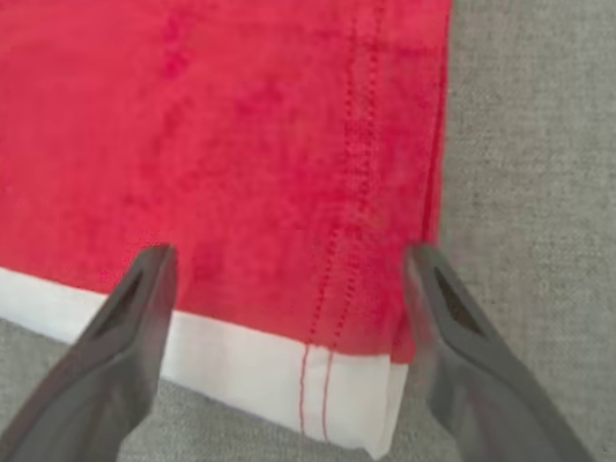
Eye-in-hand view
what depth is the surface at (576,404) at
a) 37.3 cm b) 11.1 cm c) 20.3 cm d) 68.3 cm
b)
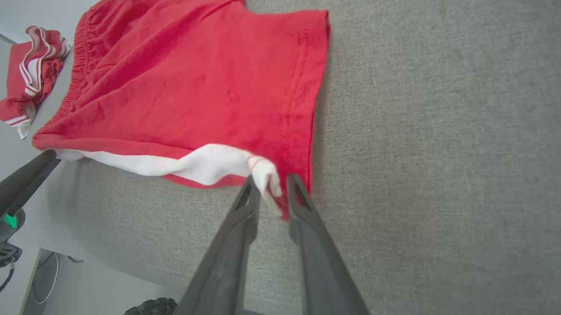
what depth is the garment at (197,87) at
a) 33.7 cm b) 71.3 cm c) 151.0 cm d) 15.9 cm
d)
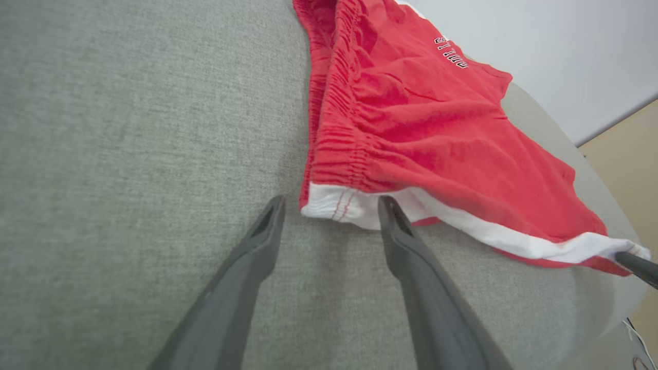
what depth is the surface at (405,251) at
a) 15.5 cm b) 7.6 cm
b)
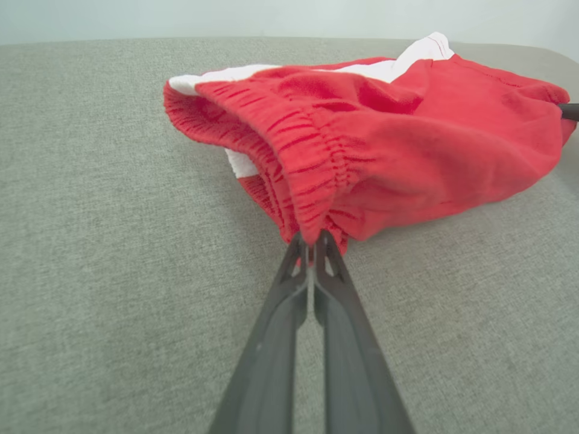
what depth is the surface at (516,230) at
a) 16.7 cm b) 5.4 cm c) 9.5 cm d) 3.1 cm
a)
